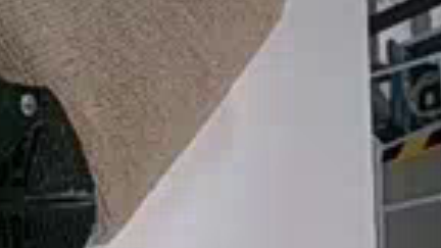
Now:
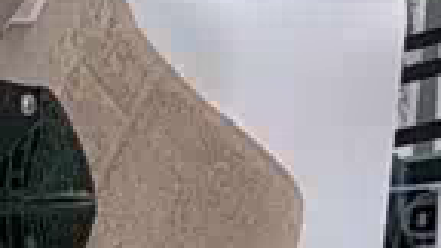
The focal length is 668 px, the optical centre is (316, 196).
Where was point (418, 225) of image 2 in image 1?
[426, 104]
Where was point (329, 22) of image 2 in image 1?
out of view
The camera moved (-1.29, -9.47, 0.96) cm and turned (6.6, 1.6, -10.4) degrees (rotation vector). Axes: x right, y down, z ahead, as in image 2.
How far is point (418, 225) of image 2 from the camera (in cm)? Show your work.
Match in image 1: (426, 104)
Lens distortion: small
Corrected for the turn = (426, 104) rotated by (-6.6, -1.6, 10.4) degrees = (414, 201)
Parallax in y = 201 - 225 = -24 px
Pixels from centre = 201 - 196 = 5 px
Depth = (focal length × move down - pixels from centre × move ahead) / parallax = (668 × (-9.47) - 5 × 0.96) / (-24) = (-6325.96 - 4.8) / (-24) = -6330.76 / (-24) = 263.8 cm
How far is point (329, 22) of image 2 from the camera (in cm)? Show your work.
Match in image 1: out of view, so can't triangulate
Estimated depth ≈ 57.2 cm
